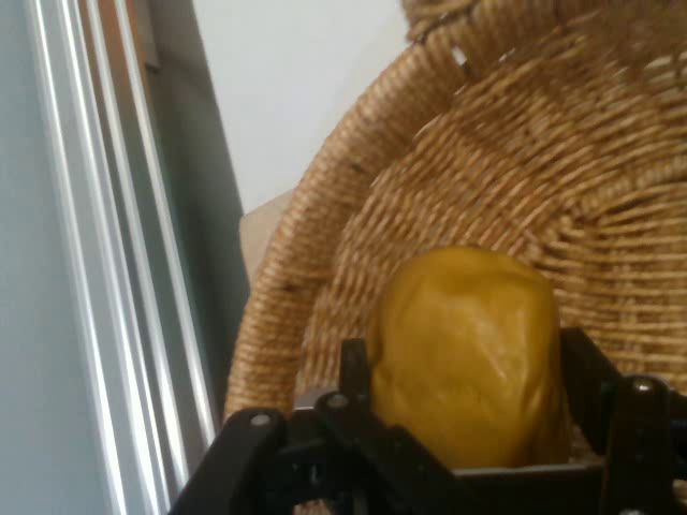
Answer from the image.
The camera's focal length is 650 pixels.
Measure how far the surface at (160, 173) and the surface at (325, 319) are from each other. (in millimeters) -> 379 mm
how far the surface at (617, 351) from the surface at (419, 33)
(in millimeters) -> 110 mm
Quick sanity check: the surface at (325, 319) more than 100 mm out from the camera? Answer yes or no. -> yes
Compute the depth difference, the surface at (160, 173) minus the surface at (419, 33). (in millimeters) -> 379 mm
